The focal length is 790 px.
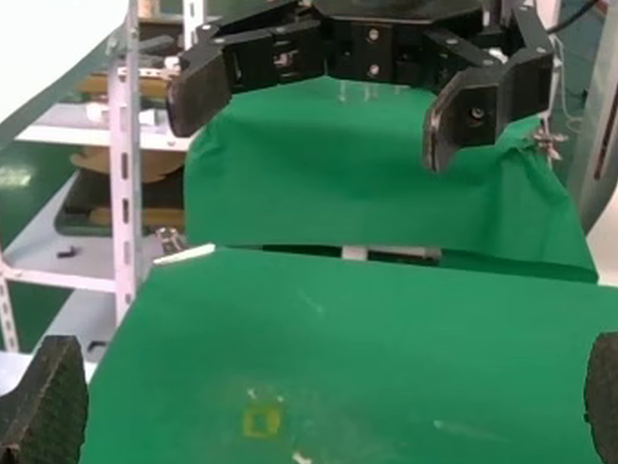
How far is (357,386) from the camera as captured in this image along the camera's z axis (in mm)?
722

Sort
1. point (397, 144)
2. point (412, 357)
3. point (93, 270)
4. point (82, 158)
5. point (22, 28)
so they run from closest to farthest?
1. point (22, 28)
2. point (412, 357)
3. point (397, 144)
4. point (93, 270)
5. point (82, 158)

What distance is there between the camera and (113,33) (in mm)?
673

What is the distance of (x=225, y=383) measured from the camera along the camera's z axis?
71.1 cm

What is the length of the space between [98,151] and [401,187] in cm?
90.6

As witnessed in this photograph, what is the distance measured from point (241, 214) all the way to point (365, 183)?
0.737 ft

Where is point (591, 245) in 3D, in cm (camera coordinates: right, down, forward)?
(69.4, 3.7, 197.2)

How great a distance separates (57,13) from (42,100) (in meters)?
0.150

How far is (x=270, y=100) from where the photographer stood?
1.397m

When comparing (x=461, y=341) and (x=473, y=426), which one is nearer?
(x=473, y=426)

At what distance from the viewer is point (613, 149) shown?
1.856m

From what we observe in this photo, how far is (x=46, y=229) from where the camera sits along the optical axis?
181.2 cm

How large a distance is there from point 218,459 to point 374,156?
0.807 metres

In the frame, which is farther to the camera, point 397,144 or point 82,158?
point 82,158

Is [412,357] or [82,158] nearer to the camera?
[412,357]

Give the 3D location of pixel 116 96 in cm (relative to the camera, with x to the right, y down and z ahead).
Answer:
(-18.2, -12.6, 75.3)

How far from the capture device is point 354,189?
1382 millimetres

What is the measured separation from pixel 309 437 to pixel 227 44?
0.409m

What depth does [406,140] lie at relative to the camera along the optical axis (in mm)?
1335

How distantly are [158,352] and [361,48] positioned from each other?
468 millimetres

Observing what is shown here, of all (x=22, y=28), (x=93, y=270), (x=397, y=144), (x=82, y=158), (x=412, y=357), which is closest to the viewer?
(x=22, y=28)

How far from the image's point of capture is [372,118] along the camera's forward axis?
1.360 metres

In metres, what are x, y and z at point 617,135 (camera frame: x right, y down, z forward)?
(0.697, -0.216, 1.841)
